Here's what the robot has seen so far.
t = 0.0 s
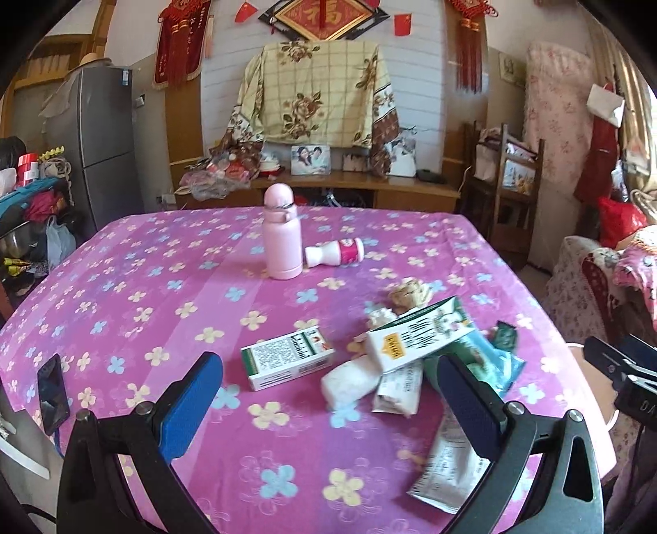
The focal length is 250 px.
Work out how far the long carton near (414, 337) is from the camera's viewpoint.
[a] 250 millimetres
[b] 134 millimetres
a
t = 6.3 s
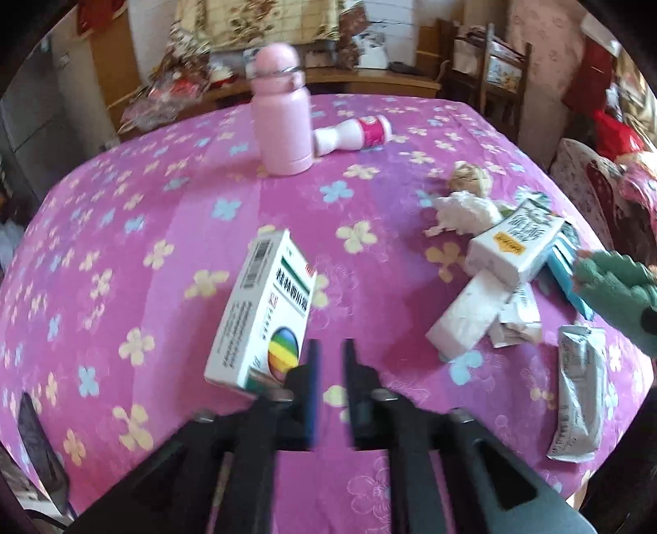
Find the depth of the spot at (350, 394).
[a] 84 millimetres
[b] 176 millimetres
a
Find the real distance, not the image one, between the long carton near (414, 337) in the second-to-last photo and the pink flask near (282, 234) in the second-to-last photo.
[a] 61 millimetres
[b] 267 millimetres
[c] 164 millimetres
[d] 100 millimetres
b
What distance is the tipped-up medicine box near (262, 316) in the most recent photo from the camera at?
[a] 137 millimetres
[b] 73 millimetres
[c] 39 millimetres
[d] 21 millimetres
a
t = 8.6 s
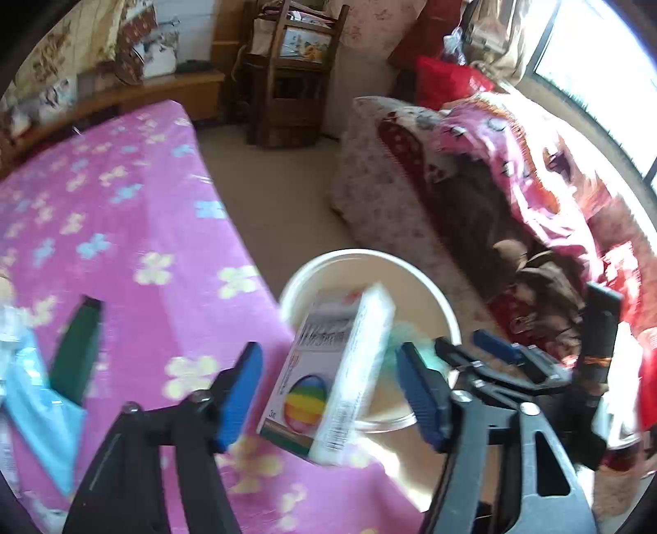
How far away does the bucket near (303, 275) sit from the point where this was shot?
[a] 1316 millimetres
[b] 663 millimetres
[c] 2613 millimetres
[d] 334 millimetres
d
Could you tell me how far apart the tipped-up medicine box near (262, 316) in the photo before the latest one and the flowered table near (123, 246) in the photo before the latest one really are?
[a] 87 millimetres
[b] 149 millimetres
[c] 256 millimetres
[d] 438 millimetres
c
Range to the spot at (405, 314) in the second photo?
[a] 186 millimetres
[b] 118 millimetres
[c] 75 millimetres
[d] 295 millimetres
a
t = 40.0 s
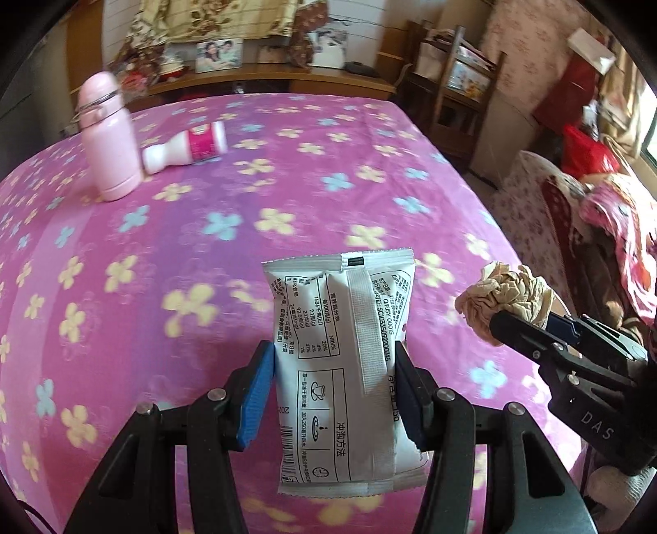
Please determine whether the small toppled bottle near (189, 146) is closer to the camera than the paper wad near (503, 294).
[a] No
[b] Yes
a
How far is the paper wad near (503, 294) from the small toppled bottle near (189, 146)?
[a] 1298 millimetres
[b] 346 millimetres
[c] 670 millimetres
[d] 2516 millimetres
b
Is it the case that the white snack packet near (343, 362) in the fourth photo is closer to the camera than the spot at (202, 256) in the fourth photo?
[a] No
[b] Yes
b
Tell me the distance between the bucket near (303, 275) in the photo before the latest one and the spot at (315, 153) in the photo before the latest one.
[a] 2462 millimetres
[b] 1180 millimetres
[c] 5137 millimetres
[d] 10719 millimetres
b
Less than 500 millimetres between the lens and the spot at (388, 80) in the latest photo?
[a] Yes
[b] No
b
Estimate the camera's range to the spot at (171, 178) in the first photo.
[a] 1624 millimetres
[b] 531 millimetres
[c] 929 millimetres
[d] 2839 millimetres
a
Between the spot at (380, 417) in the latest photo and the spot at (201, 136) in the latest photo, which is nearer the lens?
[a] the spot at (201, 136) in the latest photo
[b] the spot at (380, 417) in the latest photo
b
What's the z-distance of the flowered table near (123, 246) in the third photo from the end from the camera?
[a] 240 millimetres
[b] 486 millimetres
a
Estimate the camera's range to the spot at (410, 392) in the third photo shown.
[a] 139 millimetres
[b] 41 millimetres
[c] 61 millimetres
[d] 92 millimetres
d
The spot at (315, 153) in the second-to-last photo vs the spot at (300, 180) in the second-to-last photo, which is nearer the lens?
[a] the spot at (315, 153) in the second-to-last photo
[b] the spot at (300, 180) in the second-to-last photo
b
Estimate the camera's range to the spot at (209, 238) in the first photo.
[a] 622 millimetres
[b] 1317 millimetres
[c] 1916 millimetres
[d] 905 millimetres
a
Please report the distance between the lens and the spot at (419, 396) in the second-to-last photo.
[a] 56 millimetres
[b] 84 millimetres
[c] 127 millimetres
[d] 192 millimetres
b
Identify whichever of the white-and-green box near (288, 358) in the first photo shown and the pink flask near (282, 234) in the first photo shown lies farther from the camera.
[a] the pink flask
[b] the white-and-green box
a
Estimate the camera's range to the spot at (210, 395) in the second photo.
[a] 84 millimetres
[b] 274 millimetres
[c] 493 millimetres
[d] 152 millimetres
d
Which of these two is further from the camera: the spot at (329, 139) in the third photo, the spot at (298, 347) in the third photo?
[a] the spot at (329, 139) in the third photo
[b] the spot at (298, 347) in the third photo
a
